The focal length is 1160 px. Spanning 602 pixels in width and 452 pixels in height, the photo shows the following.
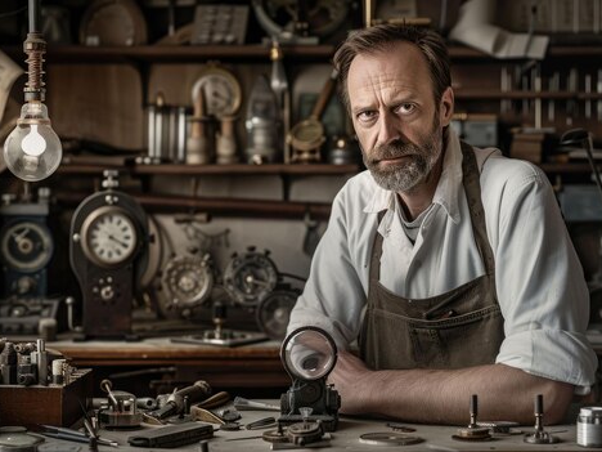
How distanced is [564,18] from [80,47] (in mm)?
2554

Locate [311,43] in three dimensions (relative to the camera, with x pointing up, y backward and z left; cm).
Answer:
(95, -599, -6)

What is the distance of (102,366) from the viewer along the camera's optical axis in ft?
17.8

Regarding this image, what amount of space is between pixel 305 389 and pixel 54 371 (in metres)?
0.65

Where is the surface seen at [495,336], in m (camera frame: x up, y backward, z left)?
(-0.33, -3.43, -0.58)

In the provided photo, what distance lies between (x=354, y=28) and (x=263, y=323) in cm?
173

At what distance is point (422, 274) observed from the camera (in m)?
3.58

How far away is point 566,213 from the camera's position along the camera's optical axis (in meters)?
5.87

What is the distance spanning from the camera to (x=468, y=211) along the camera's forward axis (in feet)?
11.3

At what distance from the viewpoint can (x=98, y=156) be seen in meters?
6.11

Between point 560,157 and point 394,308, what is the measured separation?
2.68 metres

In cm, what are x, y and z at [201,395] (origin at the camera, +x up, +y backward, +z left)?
(-48, -329, 28)

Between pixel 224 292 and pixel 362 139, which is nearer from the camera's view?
pixel 362 139

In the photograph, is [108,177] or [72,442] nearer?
[72,442]

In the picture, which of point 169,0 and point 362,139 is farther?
point 169,0

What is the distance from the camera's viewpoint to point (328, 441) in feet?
9.14

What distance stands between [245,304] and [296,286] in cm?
49

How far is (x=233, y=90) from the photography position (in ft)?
20.7

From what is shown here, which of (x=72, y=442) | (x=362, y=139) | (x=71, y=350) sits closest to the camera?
(x=72, y=442)

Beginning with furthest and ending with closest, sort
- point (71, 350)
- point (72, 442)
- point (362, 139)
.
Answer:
point (71, 350) > point (362, 139) > point (72, 442)

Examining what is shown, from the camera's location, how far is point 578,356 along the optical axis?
297 cm

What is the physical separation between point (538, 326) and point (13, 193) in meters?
3.76

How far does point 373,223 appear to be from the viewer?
366 cm
